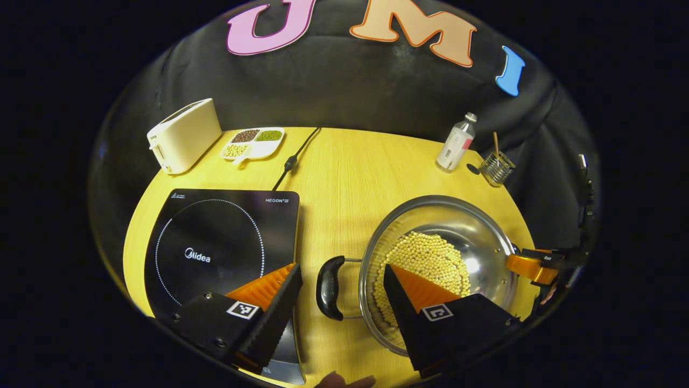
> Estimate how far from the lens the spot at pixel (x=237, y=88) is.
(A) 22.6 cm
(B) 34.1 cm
B
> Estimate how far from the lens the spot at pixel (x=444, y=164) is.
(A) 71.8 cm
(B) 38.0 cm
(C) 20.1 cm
B
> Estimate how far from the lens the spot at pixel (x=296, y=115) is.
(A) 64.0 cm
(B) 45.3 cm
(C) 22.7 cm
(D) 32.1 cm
B
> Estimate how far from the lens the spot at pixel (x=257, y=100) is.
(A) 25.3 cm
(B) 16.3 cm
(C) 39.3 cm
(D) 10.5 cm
C
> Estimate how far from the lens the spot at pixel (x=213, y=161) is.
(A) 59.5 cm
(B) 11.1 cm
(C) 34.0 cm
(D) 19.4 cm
C
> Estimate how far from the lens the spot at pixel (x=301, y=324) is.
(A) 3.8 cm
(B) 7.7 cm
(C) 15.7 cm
C
